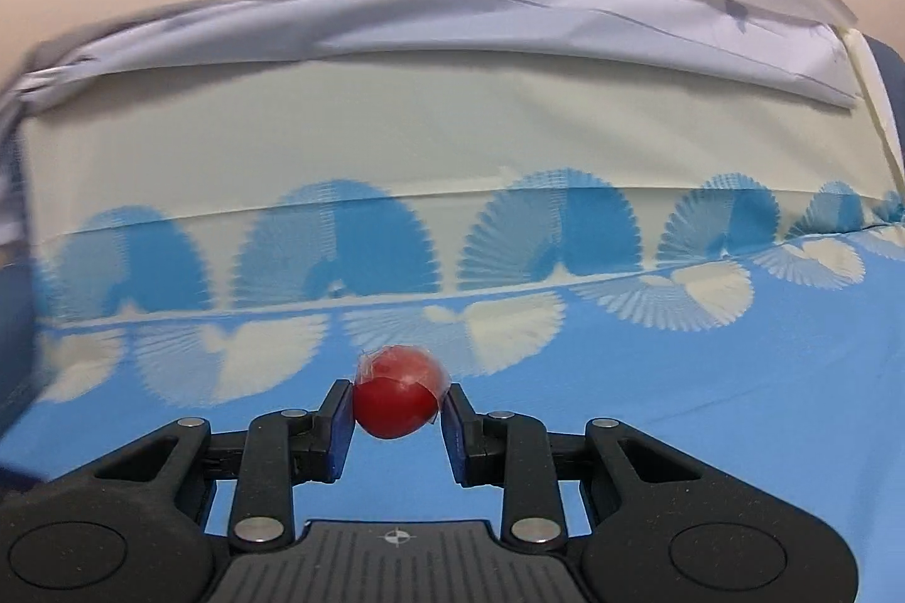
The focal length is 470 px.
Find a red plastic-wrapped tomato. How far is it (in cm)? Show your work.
Pixel: (401, 384)
Edge pixels: (353, 392), (444, 392)
Size in the image = 444 − 353 = 91 px
Actual size ≈ 2.6 cm
Distance from the camera = focal length × actual size ÷ size in the image = 470 × 2.6 ÷ 91 = 13.4 cm
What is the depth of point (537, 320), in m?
0.548
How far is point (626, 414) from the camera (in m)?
0.383
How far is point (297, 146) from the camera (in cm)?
57.3
